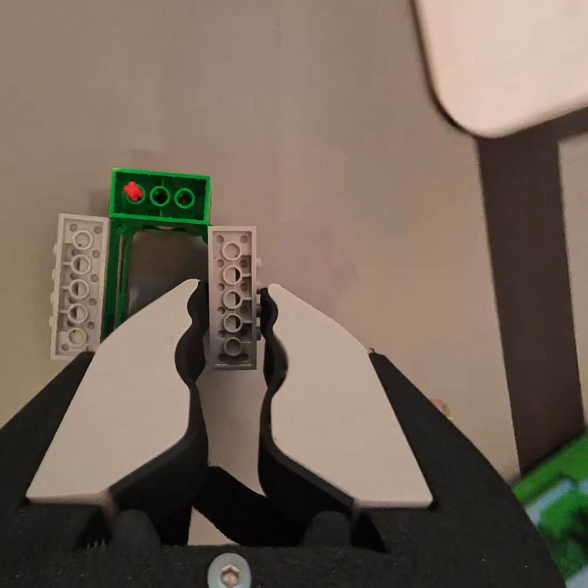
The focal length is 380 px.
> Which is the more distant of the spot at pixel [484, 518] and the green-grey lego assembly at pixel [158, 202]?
the green-grey lego assembly at pixel [158, 202]
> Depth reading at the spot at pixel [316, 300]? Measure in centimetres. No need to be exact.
19 cm
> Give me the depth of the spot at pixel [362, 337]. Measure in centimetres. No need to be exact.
20 cm
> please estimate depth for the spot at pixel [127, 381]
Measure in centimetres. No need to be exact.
8 cm
